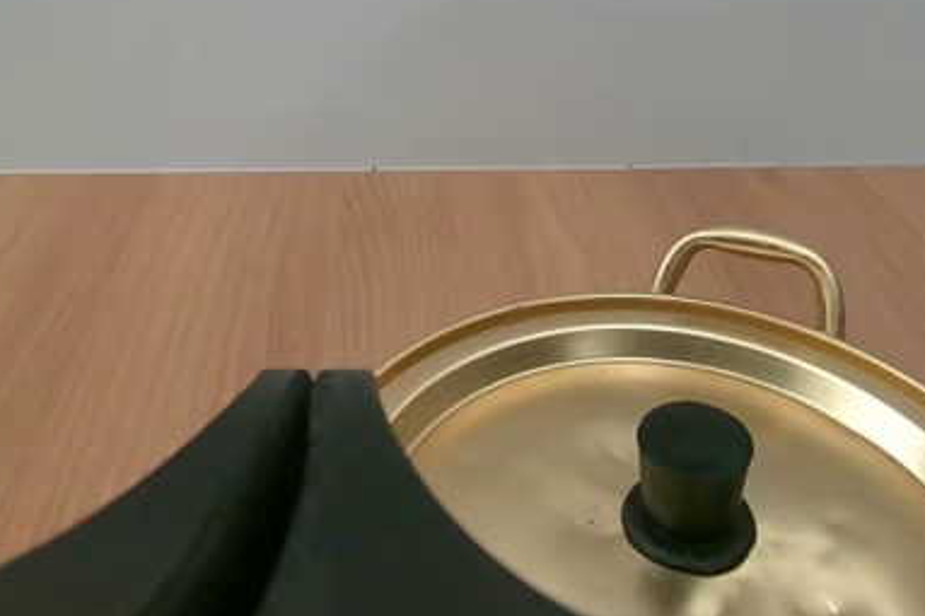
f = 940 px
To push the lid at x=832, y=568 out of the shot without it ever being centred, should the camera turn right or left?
left
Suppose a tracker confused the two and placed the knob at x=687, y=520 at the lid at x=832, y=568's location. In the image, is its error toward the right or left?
right
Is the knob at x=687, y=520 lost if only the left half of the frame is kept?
yes
